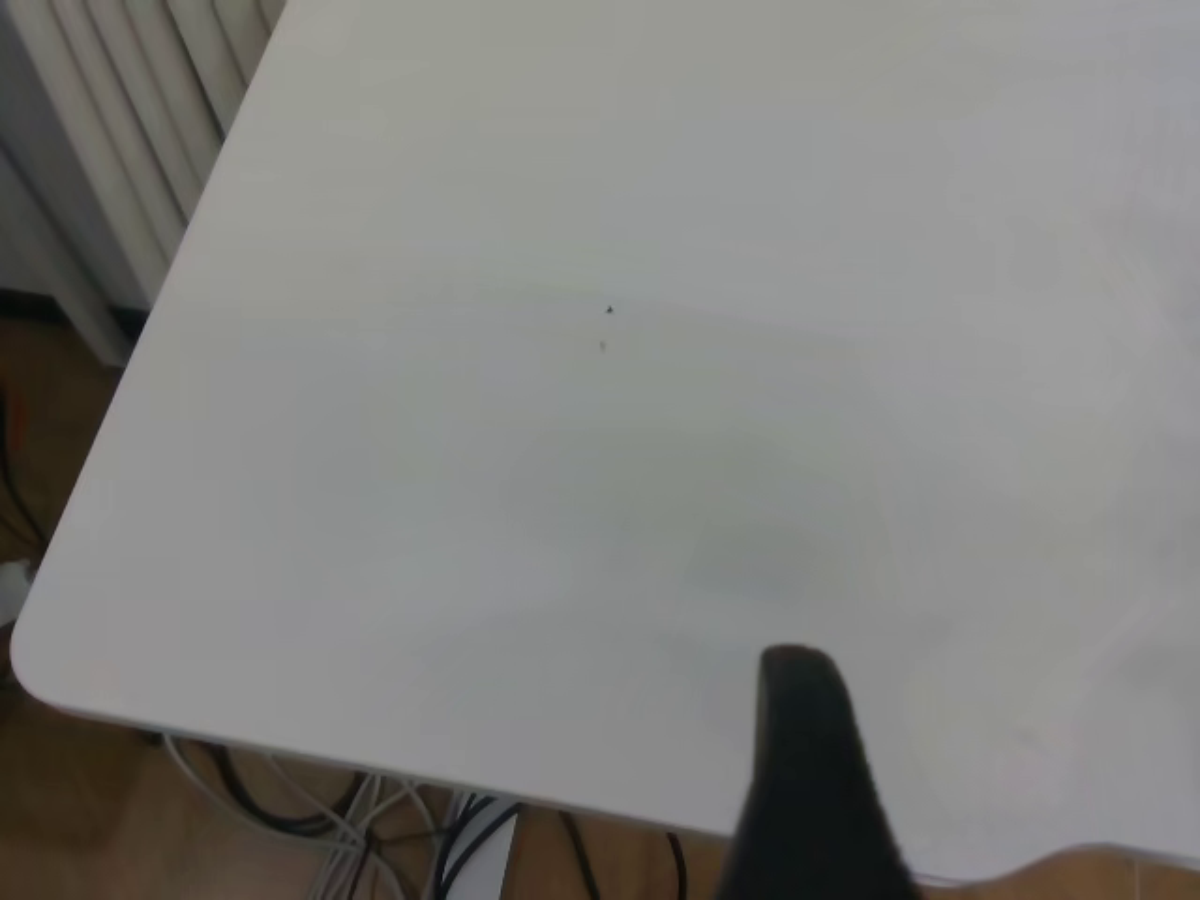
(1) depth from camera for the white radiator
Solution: 89.0 cm
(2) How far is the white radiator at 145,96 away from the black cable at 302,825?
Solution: 87.9 cm
